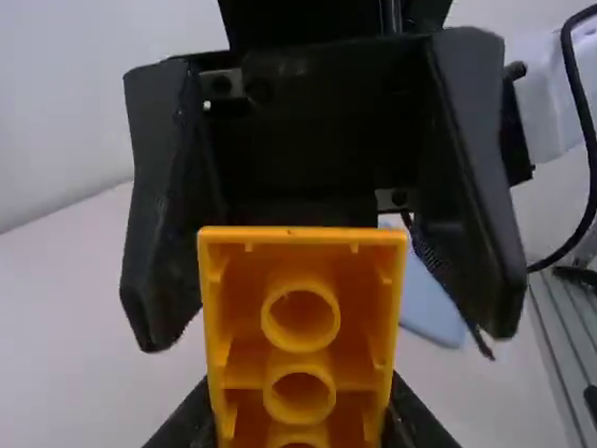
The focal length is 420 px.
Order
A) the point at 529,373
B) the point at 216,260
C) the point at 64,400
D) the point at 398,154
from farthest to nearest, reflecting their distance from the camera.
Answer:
the point at 529,373 > the point at 64,400 > the point at 398,154 > the point at 216,260

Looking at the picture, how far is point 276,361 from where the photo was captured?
7.4 centimetres

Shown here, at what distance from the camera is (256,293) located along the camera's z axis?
0.245ft

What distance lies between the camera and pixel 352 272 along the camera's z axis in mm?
73

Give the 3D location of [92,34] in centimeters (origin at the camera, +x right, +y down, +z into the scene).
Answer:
(-24.2, -22.2, 49.5)

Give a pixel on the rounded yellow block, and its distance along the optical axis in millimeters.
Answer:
(300,347), 71 millimeters

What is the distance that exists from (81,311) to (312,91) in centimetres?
37.5

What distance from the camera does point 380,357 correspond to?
2.90 inches

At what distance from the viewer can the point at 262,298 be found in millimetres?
75

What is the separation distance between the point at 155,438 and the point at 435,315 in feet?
1.88

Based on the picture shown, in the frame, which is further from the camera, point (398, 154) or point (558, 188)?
point (558, 188)

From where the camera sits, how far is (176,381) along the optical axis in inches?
14.57

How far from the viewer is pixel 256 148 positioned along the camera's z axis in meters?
0.13

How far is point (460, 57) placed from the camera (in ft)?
0.34

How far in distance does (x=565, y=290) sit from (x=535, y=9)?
1.616 feet

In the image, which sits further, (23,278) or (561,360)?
(561,360)

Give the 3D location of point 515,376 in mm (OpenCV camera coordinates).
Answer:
(283, 199, 536)
